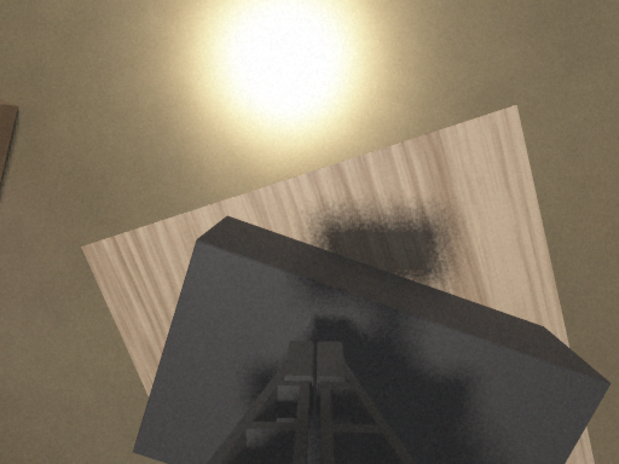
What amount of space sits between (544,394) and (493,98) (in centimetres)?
16.2

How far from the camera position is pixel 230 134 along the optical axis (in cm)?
25.3

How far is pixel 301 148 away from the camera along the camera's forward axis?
253mm

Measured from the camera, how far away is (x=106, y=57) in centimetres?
24.6

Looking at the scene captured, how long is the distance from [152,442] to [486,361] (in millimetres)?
177

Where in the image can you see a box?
(393,343)

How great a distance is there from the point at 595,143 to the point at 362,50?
14.7 cm

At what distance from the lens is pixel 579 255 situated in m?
0.26

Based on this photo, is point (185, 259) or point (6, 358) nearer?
point (185, 259)

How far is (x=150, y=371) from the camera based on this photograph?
0.29m

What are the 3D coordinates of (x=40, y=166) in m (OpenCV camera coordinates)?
(-0.167, -0.041, 0.261)

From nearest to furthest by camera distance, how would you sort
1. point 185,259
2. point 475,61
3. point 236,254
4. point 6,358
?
point 236,254 < point 475,61 < point 185,259 < point 6,358

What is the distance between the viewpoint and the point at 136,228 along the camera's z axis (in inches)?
10.49

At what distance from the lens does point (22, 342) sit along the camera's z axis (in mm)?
287

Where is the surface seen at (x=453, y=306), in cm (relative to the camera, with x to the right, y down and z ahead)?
(8.3, 4.3, 24.2)

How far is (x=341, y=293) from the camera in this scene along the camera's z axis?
20.1cm

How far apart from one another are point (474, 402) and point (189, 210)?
0.19m

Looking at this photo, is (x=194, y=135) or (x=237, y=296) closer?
(x=237, y=296)
